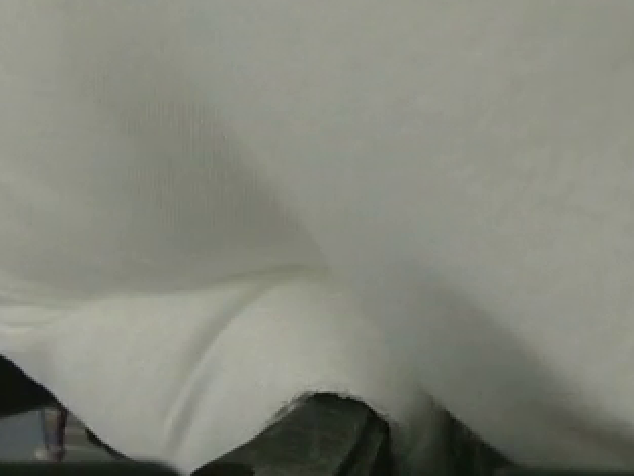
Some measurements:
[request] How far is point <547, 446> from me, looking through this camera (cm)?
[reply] 8.0 centimeters
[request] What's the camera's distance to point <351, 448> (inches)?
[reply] 3.3 inches
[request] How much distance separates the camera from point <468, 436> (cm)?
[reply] 8.6 centimeters
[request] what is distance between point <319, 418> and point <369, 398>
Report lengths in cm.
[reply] 0.8 centimeters
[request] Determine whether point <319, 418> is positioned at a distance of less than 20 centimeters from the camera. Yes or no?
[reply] Yes
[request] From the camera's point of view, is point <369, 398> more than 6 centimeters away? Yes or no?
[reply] Yes
